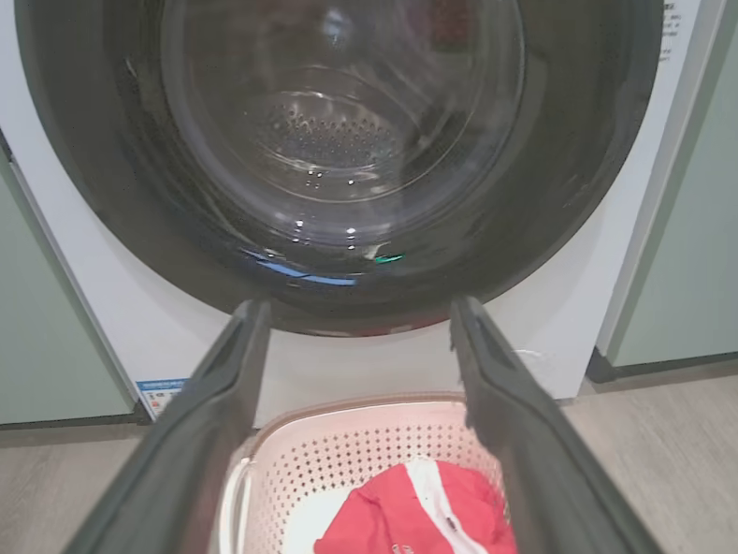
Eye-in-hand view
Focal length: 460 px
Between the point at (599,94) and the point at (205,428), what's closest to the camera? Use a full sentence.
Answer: Between the point at (599,94) and the point at (205,428), the one that comes first in depth is the point at (205,428).
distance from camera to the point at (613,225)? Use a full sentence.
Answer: The range from the camera to the point at (613,225) is 19.3 inches.
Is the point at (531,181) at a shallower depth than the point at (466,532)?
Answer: Yes
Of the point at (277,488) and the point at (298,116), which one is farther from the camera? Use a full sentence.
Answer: Out of the point at (298,116) and the point at (277,488), the one further from the camera is the point at (277,488).
